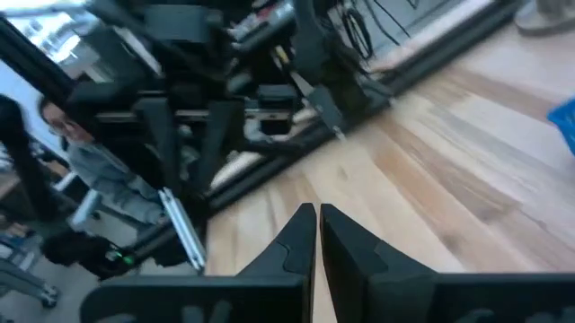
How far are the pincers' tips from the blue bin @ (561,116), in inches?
11.5 inches.
